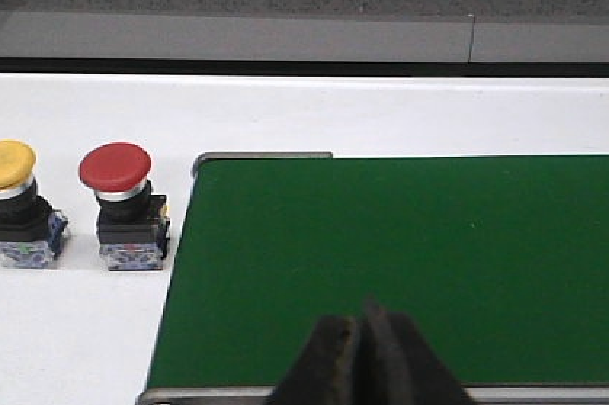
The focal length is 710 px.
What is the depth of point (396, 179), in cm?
39.5
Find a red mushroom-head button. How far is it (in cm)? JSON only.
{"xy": [115, 167], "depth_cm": 39.3}
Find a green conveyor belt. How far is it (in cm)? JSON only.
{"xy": [541, 269], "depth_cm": 34.7}
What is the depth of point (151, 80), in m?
0.585
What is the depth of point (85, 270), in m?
0.437
